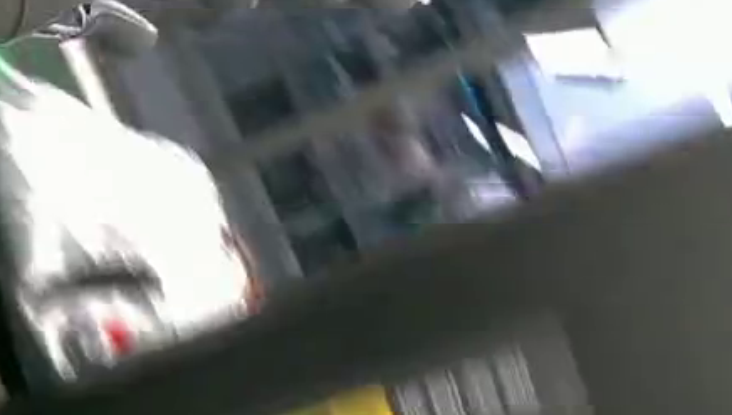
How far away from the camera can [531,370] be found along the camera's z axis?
30.3 cm

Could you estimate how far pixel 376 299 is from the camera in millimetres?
302

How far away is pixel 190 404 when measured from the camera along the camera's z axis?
0.310 meters

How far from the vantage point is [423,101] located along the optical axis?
6.199ft

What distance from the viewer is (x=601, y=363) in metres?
0.302

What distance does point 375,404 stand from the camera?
30.7 cm

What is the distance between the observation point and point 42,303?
15.56 inches

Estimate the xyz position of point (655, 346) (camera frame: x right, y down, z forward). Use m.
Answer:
(0.109, 0.053, 0.301)

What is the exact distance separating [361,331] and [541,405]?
2.99 inches

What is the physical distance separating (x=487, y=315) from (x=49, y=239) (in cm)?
27.0

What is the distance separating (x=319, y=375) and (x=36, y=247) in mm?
212

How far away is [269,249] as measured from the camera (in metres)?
1.987

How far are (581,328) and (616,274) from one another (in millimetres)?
25

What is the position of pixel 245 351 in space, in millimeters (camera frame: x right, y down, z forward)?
(-52, 62, 307)

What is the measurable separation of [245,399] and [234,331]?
2.9cm

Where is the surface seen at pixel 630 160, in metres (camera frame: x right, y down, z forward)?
(0.099, -0.019, 0.294)

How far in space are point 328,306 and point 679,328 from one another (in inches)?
5.30

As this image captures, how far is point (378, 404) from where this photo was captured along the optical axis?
0.307 meters
